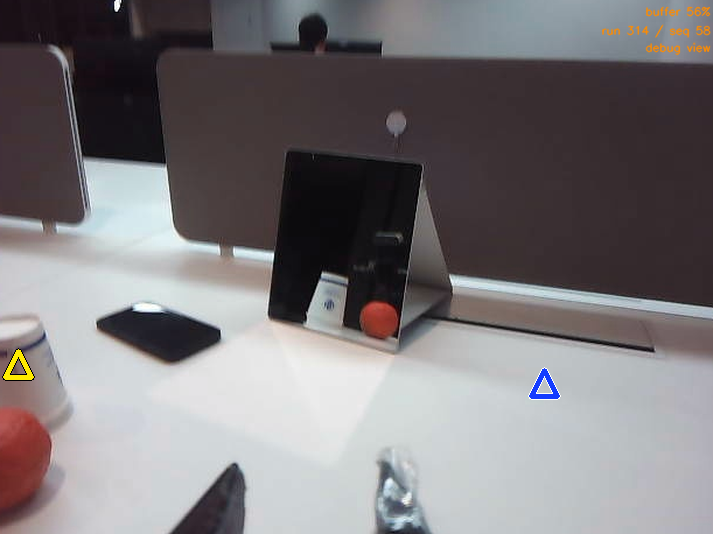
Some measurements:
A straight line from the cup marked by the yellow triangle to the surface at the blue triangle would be 529mm long.
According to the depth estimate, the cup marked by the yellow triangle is 480mm from the camera.
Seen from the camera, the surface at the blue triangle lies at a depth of 598mm.
